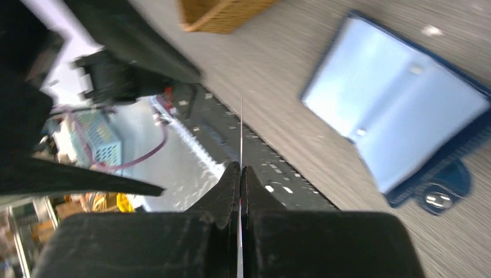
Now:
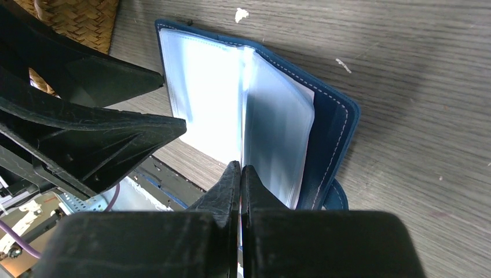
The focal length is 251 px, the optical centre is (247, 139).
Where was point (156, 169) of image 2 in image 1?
[228, 127]
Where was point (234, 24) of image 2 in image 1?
[419, 35]
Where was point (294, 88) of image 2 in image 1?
[464, 93]
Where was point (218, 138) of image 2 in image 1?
[349, 113]
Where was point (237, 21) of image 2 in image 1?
[425, 34]
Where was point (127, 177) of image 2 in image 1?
[178, 125]
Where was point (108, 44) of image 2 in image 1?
[264, 9]
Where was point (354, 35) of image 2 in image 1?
out of view
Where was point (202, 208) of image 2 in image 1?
on the gripper
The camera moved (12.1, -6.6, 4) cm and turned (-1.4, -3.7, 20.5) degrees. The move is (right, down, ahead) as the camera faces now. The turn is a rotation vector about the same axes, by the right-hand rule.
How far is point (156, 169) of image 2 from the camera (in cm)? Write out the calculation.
In image 1: (228, 127)
Lens distortion: small
With the camera's turn undone = (228, 127) rotated by (1.4, 3.7, -20.5) degrees = (240, 126)
Disparity in x = 240 - 156 = 84 px
Pixels from centre = 240 - 247 = -7 px
Depth = (focal length · move right - pixels from centre · move ahead) / disparity = (251 · 12.1 - (-7) · 4) / 84 = (3037.1 - (-28)) / 84 = 3065.1 / 84 = 36.5 cm
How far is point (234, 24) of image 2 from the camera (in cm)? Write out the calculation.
In image 1: (419, 35)
Lens distortion: small
With the camera's turn undone = (419, 35) rotated by (1.4, 3.7, -20.5) degrees = (394, -37)
Disparity in x = 394 - 234 = 160 px
Pixels from centre = 394 - 247 = 147 px
Depth = (focal length · move right - pixels from centre · move ahead) / disparity = (251 · 12.1 - 147 · 4) / 160 = (3037.1 - 588) / 160 = 2449.1 / 160 = 15.3 cm
